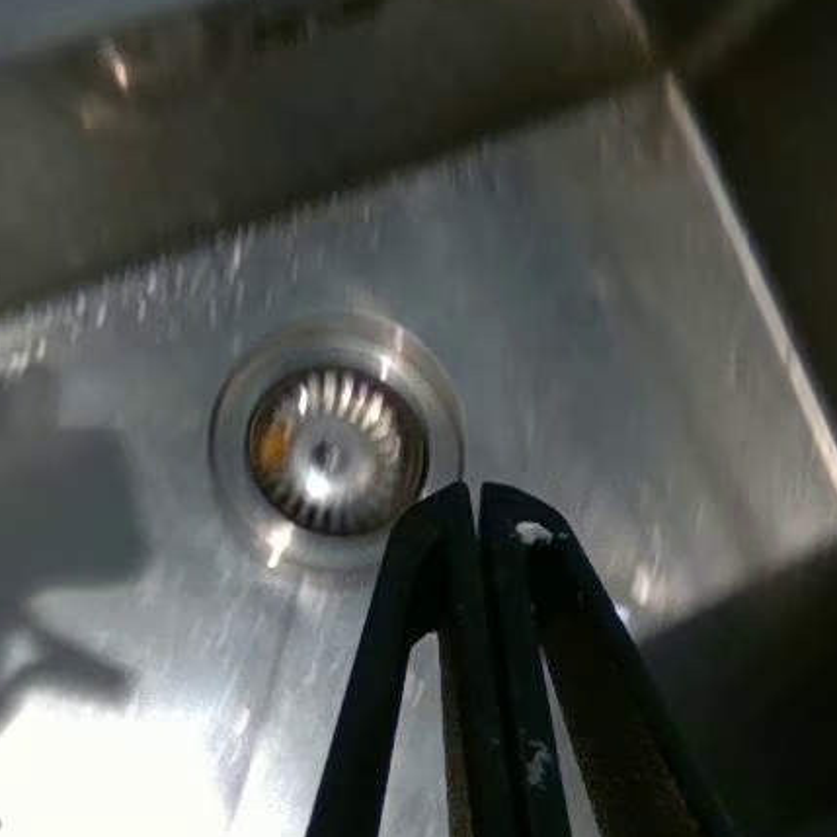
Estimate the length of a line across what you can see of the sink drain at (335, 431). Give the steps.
True size ≈ 11.9 cm
Endpoints: (241, 524), (422, 347)
Size in pixels = √((422 - 241)² + (524 - 347)²) = 253 px
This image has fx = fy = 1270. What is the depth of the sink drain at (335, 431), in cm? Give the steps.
Distance = focal length · true size / size in pixels = 1270 · 11.9 / 253 = 59.7 cm
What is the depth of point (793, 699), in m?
0.614
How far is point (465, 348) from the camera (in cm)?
59.5
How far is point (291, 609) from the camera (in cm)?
57.6
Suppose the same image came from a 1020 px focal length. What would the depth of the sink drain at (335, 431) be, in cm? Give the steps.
Distance = focal length · true size / size in pixels = 1020 · 11.9 / 253 = 48.0 cm
